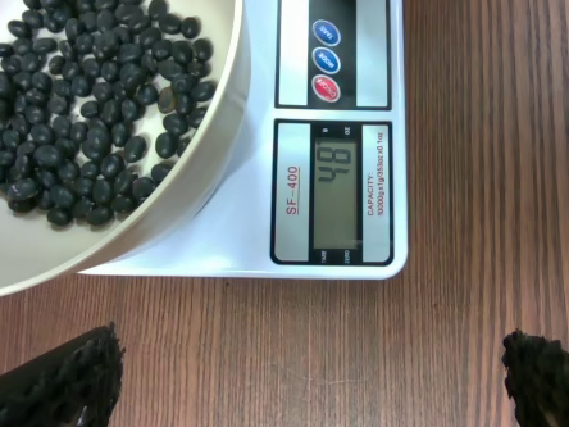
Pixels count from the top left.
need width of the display 0.8 inches
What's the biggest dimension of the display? 2.0 inches
